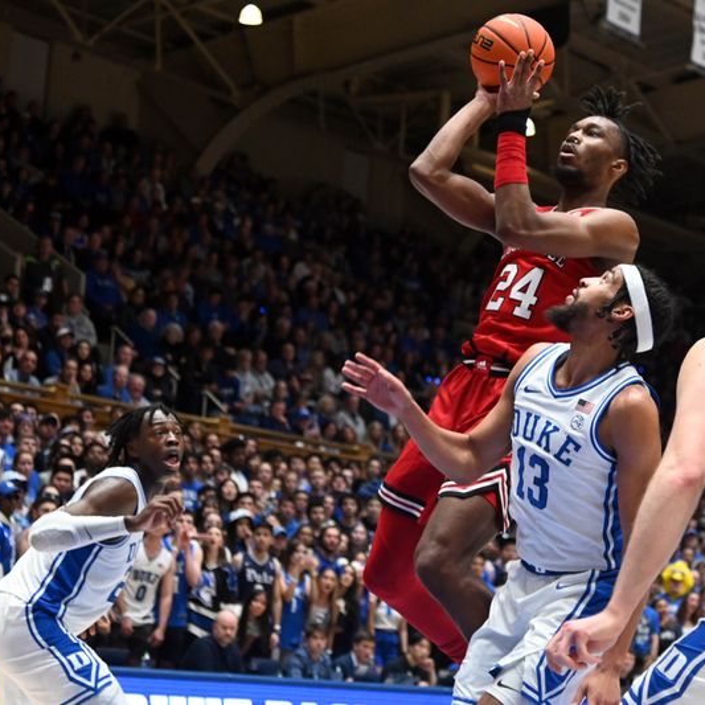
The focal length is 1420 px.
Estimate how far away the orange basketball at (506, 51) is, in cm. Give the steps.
Edges: (470, 51), (555, 51)
Real size ≈ 30.7 cm
Size in the image = 555 - 470 = 85 px
Distance from the camera = focal length * real size / size in the image = 1420 * 30.7 / 85 = 512.9 cm
